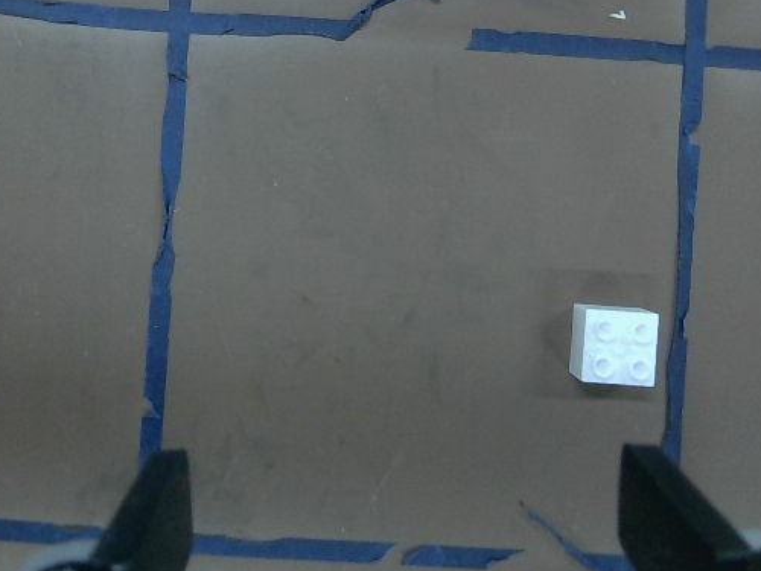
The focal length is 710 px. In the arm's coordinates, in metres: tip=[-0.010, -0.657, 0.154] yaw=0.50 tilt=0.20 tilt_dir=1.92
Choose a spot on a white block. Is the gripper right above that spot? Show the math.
White block: at (614, 338)
Spot straight below the gripper: (366, 368)
Offset right in the image: about 0.106 m
Offset up in the image: about 0.013 m
Image right, in the arm's axes = (cos(yaw), sin(yaw)) = (cos(0.50), sin(0.50)) = (0.878, 0.479)
Image up, in the arm's axes = (-sin(yaw), cos(yaw)) = (-0.479, 0.878)
Move = offset right * image right + offset up * image up = 0.106 * (0.878, 0.479) + 0.013 * (-0.479, 0.878) = (0.087, 0.062) m
Goal = tip + move = (-0.010, -0.657) + (0.087, 0.062) = (0.077, -0.595) m
Length of the move = sqrt(0.087^2 + 0.062^2) = 0.107 m
Lined up (within 0.02 m)? 0.107 >= 0.02, so no
